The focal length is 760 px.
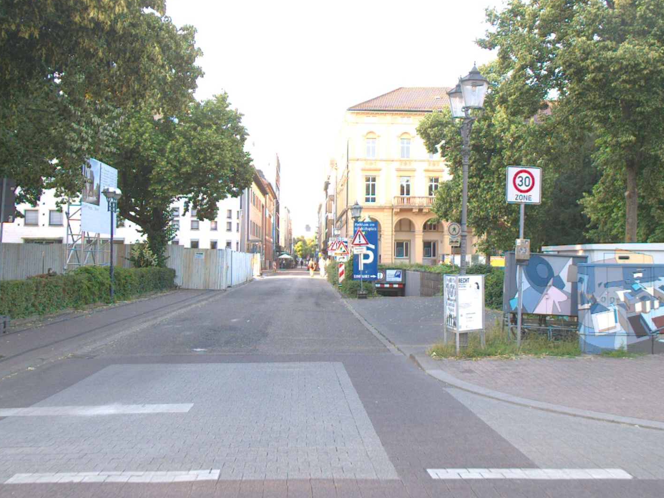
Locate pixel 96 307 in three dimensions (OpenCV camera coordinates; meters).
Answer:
(-7.42, 1.76, 24.04)

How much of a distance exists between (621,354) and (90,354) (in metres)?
9.12

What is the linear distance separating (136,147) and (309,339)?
19.5 m

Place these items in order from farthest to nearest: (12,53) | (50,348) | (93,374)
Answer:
(50,348), (12,53), (93,374)

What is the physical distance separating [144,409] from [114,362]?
15.0 ft

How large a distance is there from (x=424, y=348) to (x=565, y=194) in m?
40.3

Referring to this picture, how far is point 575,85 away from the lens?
2364 cm

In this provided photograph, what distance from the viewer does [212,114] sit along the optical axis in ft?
117

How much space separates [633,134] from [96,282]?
1707cm

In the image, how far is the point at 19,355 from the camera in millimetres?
12538

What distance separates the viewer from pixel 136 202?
38.7 meters

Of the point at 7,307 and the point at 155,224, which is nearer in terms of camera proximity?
the point at 7,307

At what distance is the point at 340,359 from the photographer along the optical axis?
1272 cm

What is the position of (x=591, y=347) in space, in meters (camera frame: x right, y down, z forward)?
(4.17, 1.51, 12.30)

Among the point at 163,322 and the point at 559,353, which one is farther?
the point at 163,322

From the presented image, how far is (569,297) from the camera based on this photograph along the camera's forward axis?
13.3 metres

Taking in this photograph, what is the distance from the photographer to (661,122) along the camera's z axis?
23.3m

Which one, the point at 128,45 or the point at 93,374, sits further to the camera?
the point at 128,45

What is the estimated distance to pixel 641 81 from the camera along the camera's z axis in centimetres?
2183

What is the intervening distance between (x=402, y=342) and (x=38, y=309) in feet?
31.5

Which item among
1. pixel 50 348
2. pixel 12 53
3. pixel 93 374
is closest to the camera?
pixel 93 374

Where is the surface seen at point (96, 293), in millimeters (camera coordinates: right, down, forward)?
(-7238, 1293, 23419)

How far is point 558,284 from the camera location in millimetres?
13317
